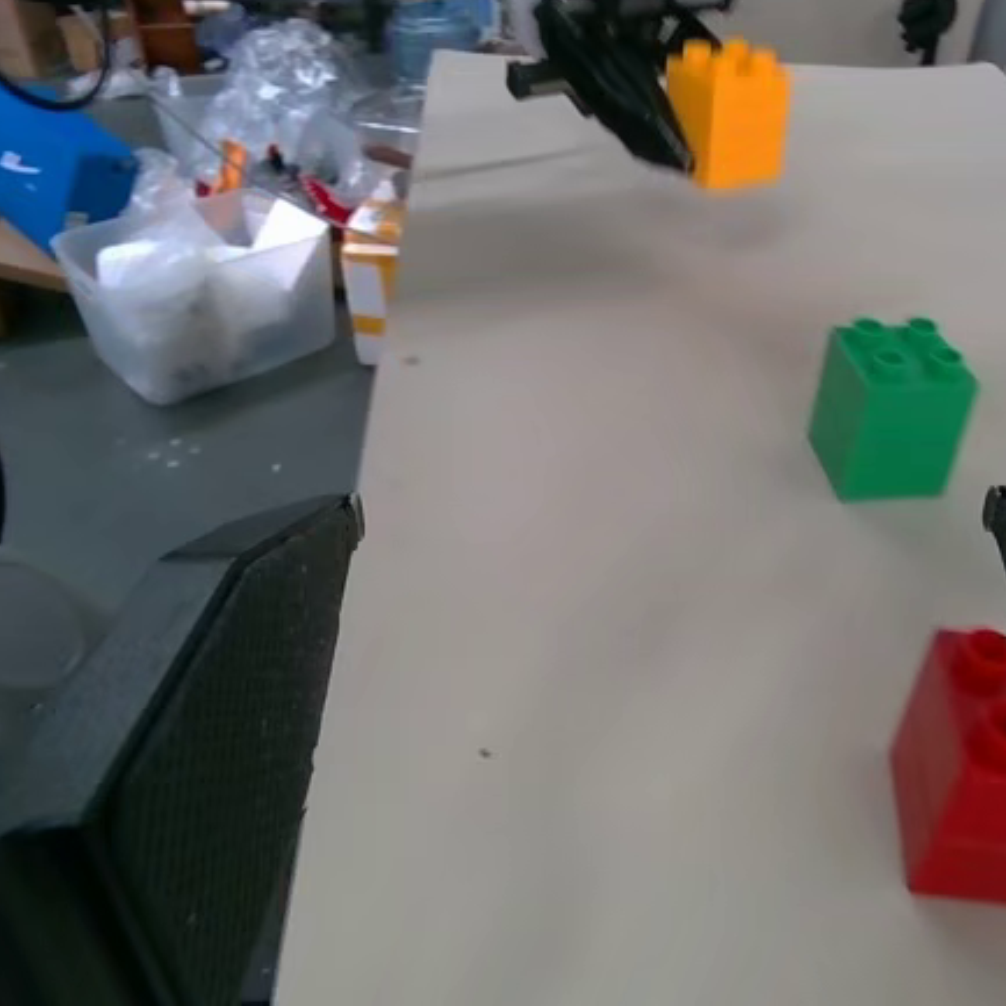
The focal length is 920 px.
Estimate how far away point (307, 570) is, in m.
0.09
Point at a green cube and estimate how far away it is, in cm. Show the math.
Position in the image: (895, 396)
Opposite edges: (874, 497), (912, 320)
Size in the image = √((912 - 874)² + (497 - 320)²) = 181 px
Real size ≈ 5.2 cm
Distance = focal length · real size / size in the image = 920 · 5.2 / 181 = 26.4 cm
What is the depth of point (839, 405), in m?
0.26
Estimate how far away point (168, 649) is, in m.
0.07
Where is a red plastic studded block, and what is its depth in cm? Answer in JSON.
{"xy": [983, 737], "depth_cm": 14.7}
